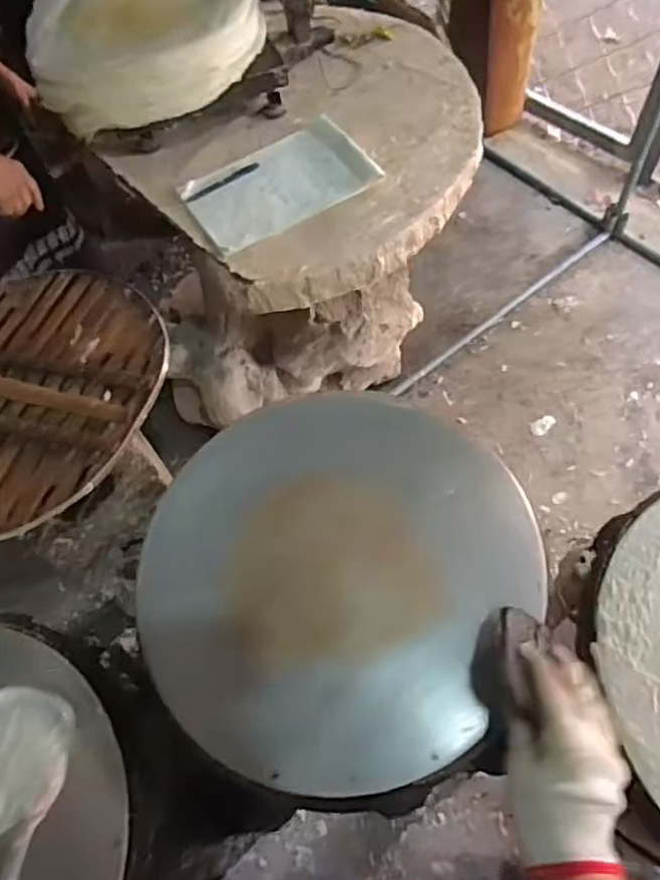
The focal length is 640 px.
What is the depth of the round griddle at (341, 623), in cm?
62.6
